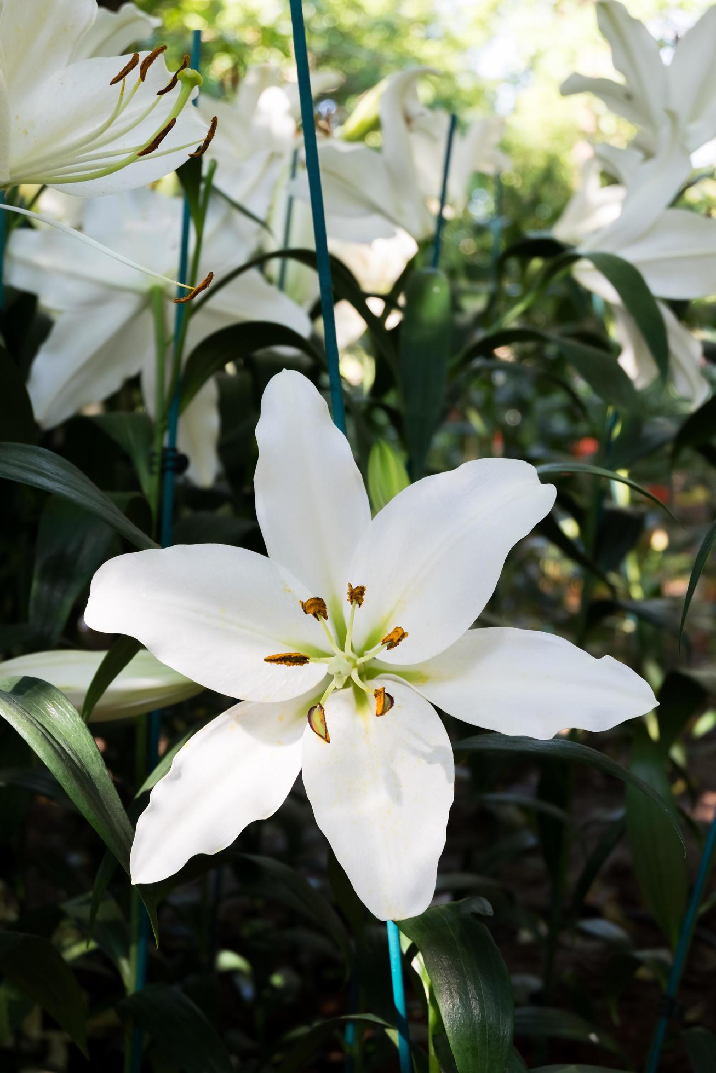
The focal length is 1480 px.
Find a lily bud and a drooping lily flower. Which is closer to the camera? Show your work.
Lily bud: pixel (385, 474), depth ≈ 57.7 cm
Drooping lily flower: pixel (347, 655), depth ≈ 52.1 cm
Compare the depths: 52.1 < 57.7
Closer to the camera: drooping lily flower
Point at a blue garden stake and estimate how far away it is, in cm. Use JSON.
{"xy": [444, 192], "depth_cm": 75.4}
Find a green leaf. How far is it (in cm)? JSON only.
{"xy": [563, 754], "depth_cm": 51.3}
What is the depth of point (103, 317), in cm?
72.9
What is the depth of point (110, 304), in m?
0.73
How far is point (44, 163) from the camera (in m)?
0.54
